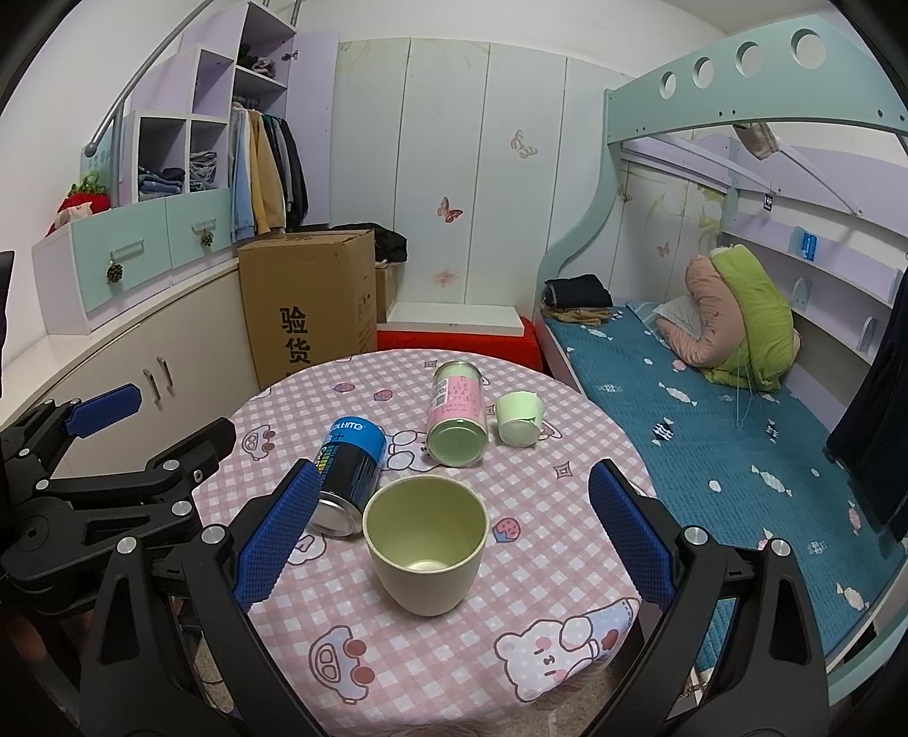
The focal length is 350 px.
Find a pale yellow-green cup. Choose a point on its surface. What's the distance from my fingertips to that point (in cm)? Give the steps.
Where the fingertips would meet: pixel (457, 461), depth ≈ 12.9 cm
Pale yellow-green cup: pixel (518, 410), depth ≈ 39.9 cm
Forward = object depth - fingertip depth = 39.9 - 12.9 = 27.0 cm
Right of the fingertips ≈ 7.3 cm
Down from the fingertips ≈ 1.6 cm
Straight-line distance = sqrt(forward^2 + right^2 + down^2) = sqrt(27.0^2 + 7.3^2 + 1.6^2) = 28.0 cm
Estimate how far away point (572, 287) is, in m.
1.57
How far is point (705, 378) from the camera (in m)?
1.18
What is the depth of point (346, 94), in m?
1.30
